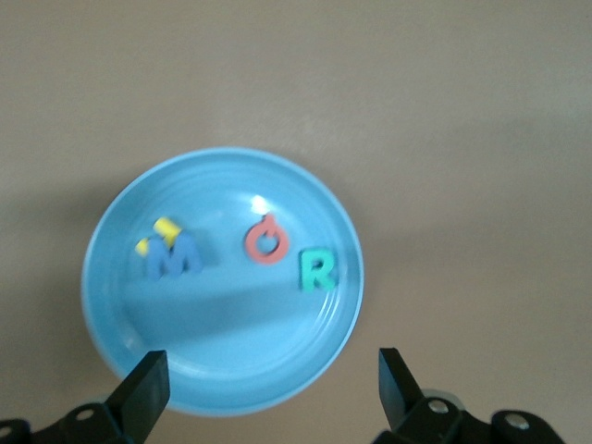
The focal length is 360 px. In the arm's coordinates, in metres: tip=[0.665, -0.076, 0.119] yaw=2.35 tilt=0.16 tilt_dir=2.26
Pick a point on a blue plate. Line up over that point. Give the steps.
Blue plate: at (243, 281)
Where the gripper would land: (258, 281)
Error right in the picture ≈ -0.011 m
Error up in the picture ≈ 0.000 m
Picture right, in the arm's axes = (cos(yaw), sin(yaw)) = (cos(2.35), sin(2.35)) = (-0.703, 0.711)
Picture up, in the arm's axes = (-sin(yaw), cos(yaw)) = (-0.711, -0.703)
Move = error right × picture right + error up × picture up = -0.011 × (-0.703, 0.711) + 0.000 × (-0.711, -0.703) = (0.008, -0.008) m
Goal = tip + move = (0.665, -0.076) + (0.008, -0.008) = (0.673, -0.084) m
Distance to move = √(0.008² + (-0.008)²) = 0.011 m
Lined up already (within 0.02 m)? 0.011 < 0.02, so yes
